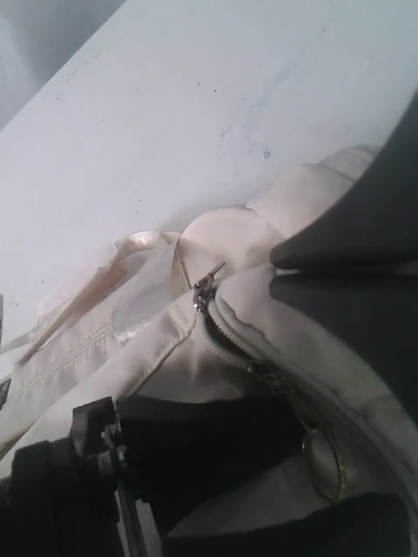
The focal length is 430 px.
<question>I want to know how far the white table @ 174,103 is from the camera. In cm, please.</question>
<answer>45.6 cm</answer>
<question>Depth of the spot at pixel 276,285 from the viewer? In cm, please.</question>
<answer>11.3 cm</answer>
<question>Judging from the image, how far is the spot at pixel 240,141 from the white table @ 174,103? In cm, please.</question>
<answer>10.0 cm</answer>
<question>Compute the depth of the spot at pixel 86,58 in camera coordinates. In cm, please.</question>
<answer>54.5 cm</answer>
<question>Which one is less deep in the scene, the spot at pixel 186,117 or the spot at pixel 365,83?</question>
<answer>The spot at pixel 365,83</answer>
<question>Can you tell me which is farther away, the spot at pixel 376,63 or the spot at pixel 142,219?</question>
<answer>The spot at pixel 142,219</answer>
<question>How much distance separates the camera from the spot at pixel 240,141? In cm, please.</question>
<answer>40.5 cm</answer>
